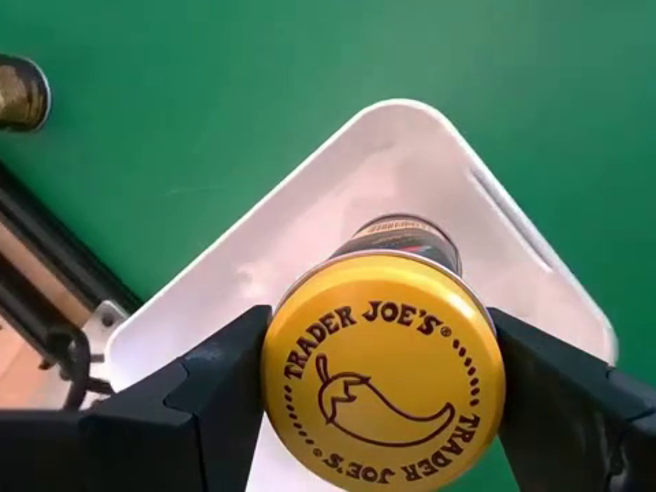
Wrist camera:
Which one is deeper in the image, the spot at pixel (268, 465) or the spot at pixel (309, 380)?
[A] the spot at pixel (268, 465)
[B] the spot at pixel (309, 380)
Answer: A
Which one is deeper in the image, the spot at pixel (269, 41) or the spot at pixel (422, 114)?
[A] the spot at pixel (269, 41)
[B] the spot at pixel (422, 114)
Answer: A
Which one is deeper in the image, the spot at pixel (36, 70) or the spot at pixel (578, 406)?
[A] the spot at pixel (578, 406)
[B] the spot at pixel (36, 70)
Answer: B
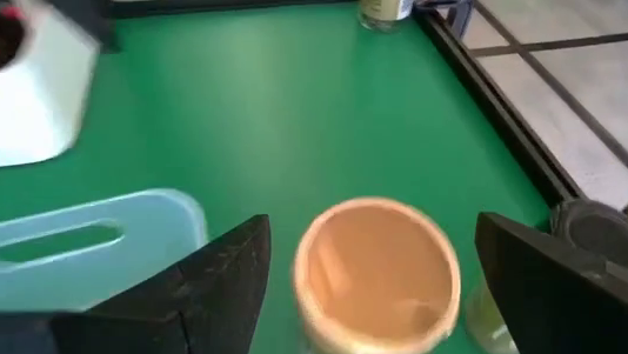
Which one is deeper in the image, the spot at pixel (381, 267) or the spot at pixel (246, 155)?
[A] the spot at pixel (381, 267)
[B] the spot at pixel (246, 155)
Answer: B
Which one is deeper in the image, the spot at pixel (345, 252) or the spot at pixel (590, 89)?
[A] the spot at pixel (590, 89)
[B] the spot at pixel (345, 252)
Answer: A
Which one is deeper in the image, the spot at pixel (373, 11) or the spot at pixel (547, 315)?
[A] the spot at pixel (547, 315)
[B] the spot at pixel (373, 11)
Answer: B
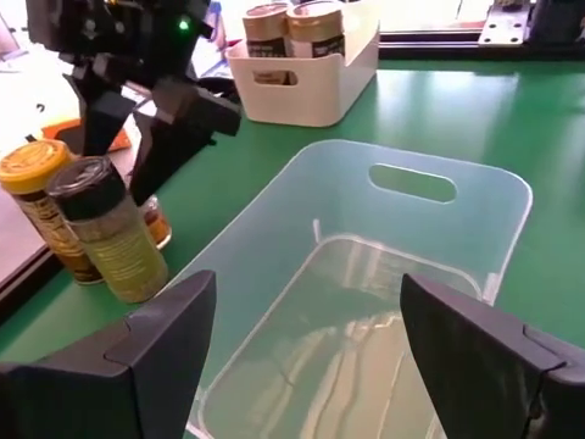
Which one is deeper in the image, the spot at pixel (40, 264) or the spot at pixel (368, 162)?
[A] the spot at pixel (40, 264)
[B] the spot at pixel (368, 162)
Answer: A
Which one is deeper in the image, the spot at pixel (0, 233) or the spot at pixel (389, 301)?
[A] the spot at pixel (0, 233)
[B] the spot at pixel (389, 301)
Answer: A
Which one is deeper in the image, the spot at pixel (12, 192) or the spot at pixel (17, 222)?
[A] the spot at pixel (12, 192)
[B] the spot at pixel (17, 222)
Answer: B
